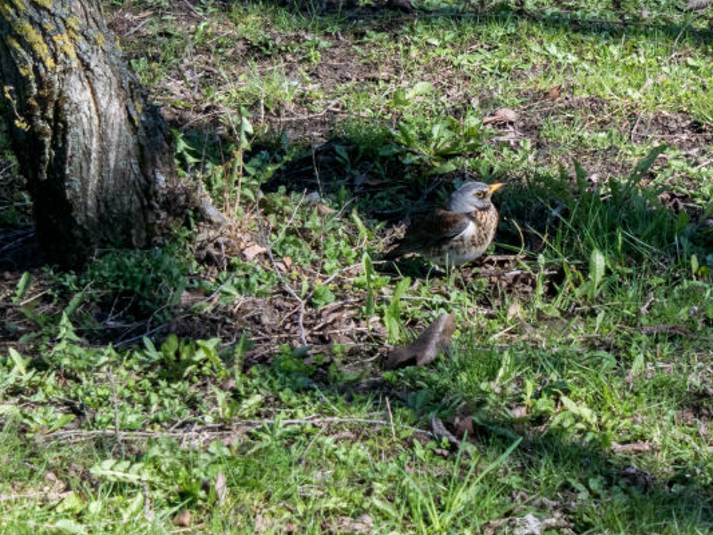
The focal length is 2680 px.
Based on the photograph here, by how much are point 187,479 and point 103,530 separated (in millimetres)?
413

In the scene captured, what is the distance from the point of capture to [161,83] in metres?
11.2

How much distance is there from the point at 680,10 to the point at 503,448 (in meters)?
4.66

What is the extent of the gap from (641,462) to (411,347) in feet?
3.29

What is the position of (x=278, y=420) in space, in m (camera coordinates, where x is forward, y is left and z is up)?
(8.10, 0.23, -0.46)

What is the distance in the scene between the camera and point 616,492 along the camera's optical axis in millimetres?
7843

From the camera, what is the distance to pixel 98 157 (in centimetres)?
902

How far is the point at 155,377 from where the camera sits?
8.51 meters

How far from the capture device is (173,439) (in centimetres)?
798

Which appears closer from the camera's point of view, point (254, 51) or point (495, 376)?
point (495, 376)

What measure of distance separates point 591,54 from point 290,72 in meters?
1.34

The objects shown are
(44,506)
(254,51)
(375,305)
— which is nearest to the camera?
(44,506)

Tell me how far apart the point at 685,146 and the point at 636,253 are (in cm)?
125

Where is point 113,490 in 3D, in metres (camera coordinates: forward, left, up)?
(7.62, 0.68, -0.62)

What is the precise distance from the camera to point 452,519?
24.7 feet

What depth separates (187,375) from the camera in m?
8.53

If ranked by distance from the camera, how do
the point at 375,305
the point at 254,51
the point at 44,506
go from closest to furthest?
the point at 44,506 < the point at 375,305 < the point at 254,51

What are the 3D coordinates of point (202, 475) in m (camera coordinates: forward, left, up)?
(7.69, 0.43, -0.59)

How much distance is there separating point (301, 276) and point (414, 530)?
2088mm

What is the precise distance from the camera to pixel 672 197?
10181mm

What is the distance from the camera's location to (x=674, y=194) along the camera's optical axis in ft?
33.5

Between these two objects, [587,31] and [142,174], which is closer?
[142,174]

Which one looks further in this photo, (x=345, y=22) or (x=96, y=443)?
(x=345, y=22)
